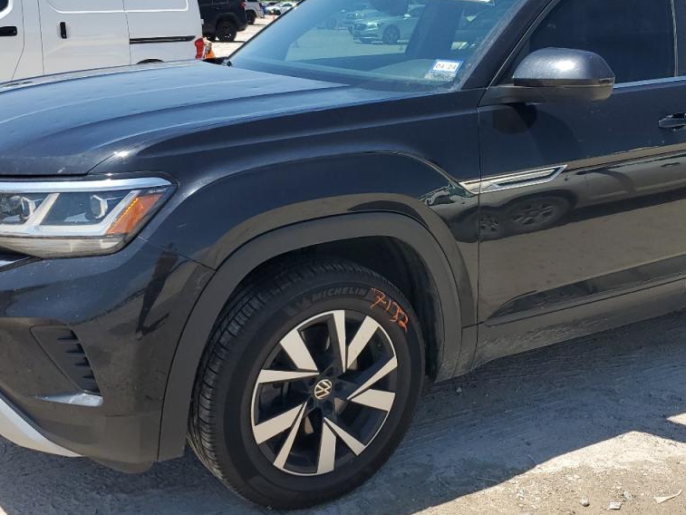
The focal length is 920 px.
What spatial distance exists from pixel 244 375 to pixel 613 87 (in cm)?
178

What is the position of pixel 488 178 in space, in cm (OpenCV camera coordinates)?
(49, -27, 308)

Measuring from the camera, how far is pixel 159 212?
2550 mm

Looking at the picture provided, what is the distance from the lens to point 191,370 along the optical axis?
2.65 metres

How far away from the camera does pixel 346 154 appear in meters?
2.83

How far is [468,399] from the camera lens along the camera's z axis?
12.7ft

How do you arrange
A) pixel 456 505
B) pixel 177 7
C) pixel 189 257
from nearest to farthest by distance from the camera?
pixel 189 257 → pixel 456 505 → pixel 177 7

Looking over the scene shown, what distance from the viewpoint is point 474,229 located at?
121 inches

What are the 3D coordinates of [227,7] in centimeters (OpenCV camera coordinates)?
(-374, -814, 3007)

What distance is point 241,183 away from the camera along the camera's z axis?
2.64m

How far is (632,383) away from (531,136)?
1.42 meters

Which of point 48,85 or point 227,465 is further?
point 48,85

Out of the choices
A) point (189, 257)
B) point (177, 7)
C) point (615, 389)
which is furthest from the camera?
point (177, 7)

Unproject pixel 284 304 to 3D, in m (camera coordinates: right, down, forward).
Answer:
(-0.17, 0.14, 2.72)

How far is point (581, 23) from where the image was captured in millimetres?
3429

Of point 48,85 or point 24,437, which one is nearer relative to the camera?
point 24,437

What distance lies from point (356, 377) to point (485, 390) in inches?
45.7

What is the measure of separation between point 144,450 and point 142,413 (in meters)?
0.13

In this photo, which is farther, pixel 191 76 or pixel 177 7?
pixel 177 7

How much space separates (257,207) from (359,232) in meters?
0.36

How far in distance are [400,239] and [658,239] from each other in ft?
4.06

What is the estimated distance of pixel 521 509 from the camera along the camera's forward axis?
3.04 meters

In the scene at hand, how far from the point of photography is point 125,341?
8.33ft
